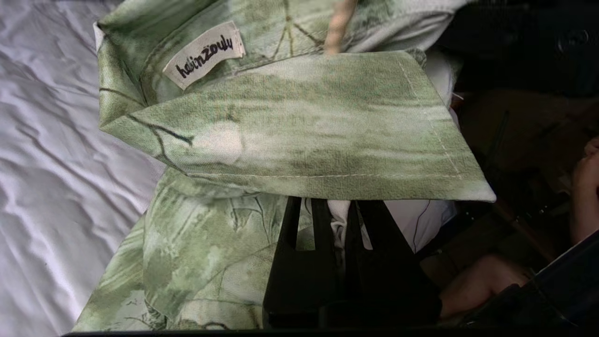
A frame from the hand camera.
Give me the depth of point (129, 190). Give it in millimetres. 460 mm
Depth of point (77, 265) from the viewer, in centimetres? 35.0 cm
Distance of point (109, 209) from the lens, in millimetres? 423 mm
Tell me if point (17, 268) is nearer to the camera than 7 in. No
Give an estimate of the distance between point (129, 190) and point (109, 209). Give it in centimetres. 4.6 cm
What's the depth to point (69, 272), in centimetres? 34.0 cm
